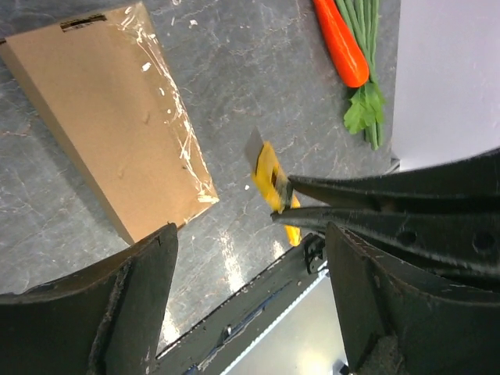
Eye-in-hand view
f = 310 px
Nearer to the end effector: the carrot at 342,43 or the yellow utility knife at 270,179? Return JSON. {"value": "yellow utility knife"}
